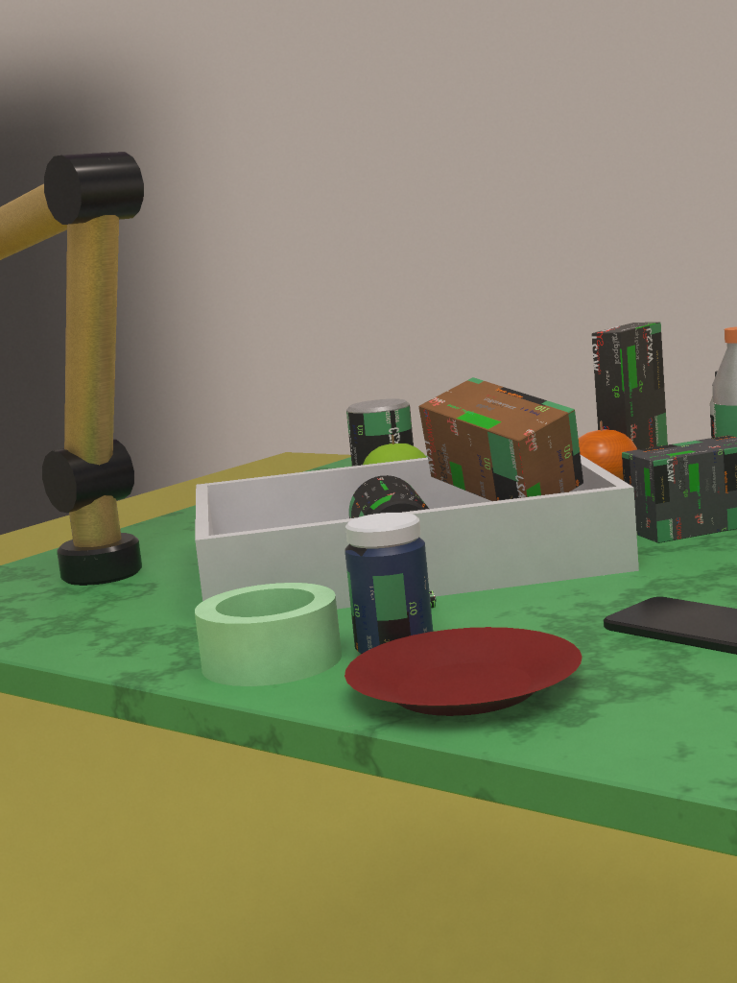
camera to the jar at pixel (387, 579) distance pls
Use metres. It's about 1.05 meters away.
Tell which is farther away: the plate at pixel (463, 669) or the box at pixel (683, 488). That would be the box.
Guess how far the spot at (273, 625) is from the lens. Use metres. I'd estimate 1.03 meters.
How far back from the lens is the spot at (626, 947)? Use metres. I'd say 2.41 meters.
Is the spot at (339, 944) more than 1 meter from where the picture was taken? yes
